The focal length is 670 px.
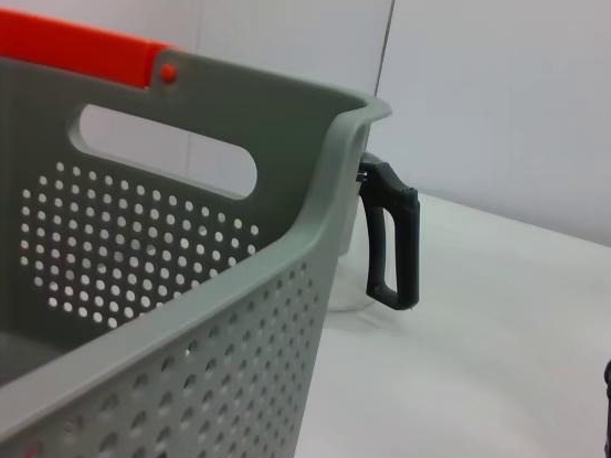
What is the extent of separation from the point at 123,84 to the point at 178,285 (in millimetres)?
107

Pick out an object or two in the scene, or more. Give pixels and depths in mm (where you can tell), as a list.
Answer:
- orange strip (66, 43): 351 mm
- black handle (391, 242)

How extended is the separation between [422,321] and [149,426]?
387 mm

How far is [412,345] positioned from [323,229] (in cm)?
29.4

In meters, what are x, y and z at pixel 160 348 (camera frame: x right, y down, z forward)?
(-0.031, 0.026, 0.146)

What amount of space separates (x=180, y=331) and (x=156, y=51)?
0.728ft

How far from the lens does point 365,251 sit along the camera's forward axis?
2.106 ft

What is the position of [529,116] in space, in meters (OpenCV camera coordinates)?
(0.271, -0.136, 0.818)

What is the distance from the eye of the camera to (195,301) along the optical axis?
0.162 metres

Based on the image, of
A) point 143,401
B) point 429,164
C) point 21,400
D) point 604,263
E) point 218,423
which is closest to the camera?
point 21,400

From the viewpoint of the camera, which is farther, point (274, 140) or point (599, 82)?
point (599, 82)

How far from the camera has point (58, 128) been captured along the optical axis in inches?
14.40

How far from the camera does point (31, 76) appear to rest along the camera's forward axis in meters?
0.361

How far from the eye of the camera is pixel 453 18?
0.822 meters

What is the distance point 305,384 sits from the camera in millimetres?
286

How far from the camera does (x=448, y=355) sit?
0.484 metres

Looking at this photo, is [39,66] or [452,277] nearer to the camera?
[39,66]

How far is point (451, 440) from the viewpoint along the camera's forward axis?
0.391 m
